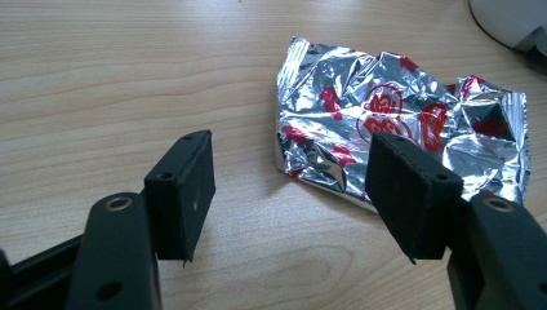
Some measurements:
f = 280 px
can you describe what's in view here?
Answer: a black two-fingered gripper is open over a light wood-grain surface. a shiny silver packet with red markings lies near the right finger, and part of a white object shows in the top right corner.
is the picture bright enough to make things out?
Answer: yes, it's lit well enough to see everything clearly, with some shiny reflections.
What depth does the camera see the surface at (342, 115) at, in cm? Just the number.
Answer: 16.2
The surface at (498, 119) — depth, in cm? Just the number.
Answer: 16.6
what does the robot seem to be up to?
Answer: it looks like it's lining up to pick something up off the table, though the photo alone can't confirm that.
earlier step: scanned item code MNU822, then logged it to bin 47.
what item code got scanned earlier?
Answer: MNU822
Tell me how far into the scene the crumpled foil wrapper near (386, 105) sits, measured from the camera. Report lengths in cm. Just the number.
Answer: 17.0
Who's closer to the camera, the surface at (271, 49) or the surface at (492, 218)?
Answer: surface at (492, 218)
